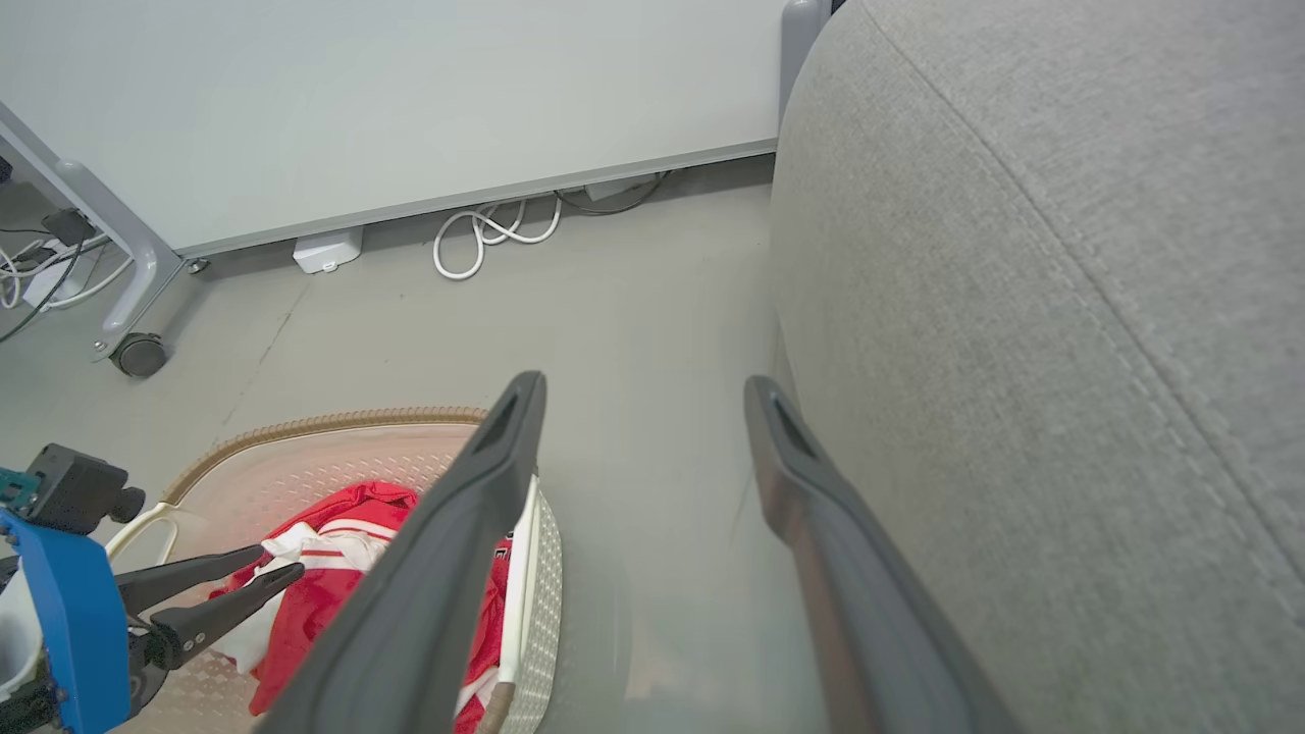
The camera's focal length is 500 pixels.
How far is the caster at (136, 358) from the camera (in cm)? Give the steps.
True span ≈ 6.6 cm
Edges: (123, 372), (158, 337)
Apparent span = √((158 − 123)² + (372 − 337)²) = 49 px
Depth = focal length × true span ÷ apparent span = 500 × 6.6 ÷ 49 = 67.3 cm
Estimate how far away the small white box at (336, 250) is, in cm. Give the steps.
True span ≈ 10.1 cm
Edges: (294, 259), (361, 245)
Apparent span = √((361 − 294)² + (259 − 245)²) = 68 px
Depth = focal length × true span ÷ apparent span = 500 × 10.1 ÷ 68 = 74.3 cm
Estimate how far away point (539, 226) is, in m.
0.750
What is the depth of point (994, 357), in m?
0.144
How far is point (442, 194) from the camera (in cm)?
69.9
